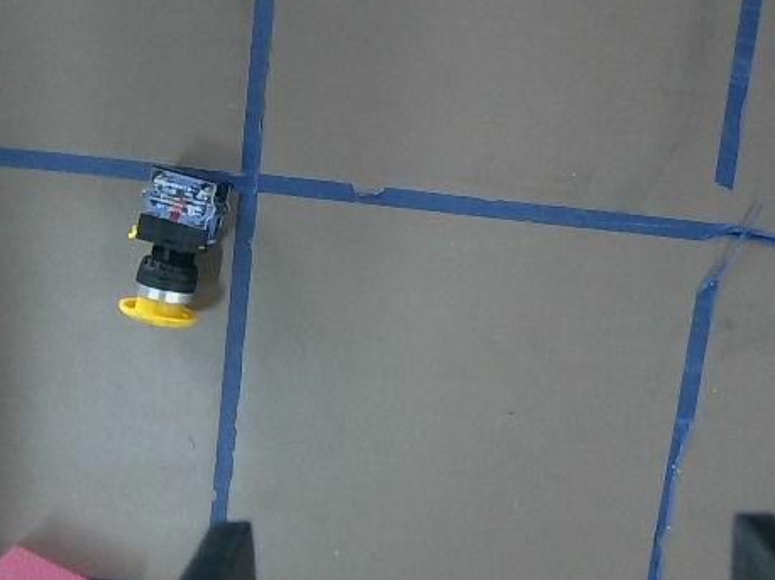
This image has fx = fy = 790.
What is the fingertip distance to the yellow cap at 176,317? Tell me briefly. 10.7 in from the fingertips.
